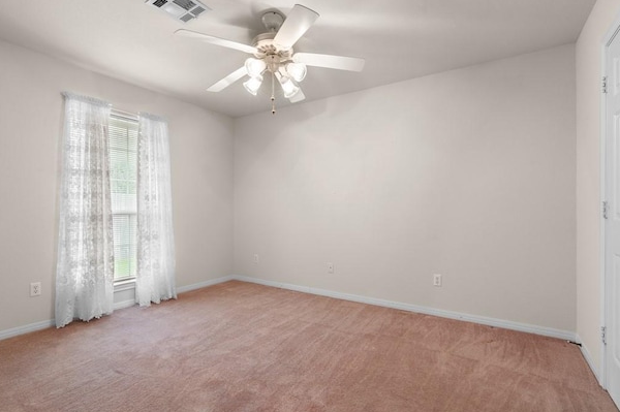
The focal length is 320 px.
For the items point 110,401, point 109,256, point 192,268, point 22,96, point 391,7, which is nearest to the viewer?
point 110,401

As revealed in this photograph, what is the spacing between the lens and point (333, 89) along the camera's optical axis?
3.89 meters

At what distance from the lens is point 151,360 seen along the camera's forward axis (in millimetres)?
2435

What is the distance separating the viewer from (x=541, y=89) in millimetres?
2882

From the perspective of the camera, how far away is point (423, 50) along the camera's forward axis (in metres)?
2.92

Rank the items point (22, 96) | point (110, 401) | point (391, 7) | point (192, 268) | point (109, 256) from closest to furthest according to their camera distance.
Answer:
point (110, 401) < point (391, 7) < point (22, 96) < point (109, 256) < point (192, 268)

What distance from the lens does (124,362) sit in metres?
2.40

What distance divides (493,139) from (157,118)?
12.6 feet

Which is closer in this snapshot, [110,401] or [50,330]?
[110,401]

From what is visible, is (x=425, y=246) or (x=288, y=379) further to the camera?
(x=425, y=246)

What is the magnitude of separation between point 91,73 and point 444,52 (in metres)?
3.60

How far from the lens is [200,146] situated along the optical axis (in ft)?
15.2

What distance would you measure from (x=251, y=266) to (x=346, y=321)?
2132mm

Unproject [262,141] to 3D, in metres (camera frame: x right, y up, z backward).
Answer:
(-0.71, 0.96, -4.81)

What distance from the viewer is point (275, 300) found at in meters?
3.96

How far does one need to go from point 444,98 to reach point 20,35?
395 cm

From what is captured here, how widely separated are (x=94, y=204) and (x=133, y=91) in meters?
1.44

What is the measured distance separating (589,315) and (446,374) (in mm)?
1212

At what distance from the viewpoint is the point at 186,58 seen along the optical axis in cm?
310

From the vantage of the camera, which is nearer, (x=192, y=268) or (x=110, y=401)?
(x=110, y=401)

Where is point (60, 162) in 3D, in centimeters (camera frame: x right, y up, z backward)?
(-247, 43, -319)

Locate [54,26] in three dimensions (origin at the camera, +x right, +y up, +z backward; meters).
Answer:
(-2.04, 1.44, -2.59)

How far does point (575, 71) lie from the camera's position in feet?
9.03
